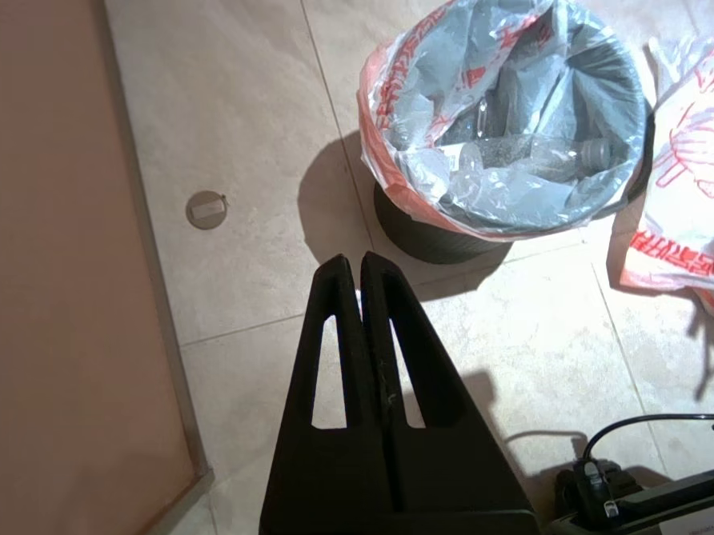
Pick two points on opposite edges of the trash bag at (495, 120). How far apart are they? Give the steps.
Real size ≈ 27.8 cm
Endpoints: (359, 120), (647, 120)
Size in the image = 647 - 359 = 288 px
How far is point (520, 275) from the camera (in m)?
0.762
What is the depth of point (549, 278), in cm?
76.2
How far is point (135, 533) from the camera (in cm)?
41.6
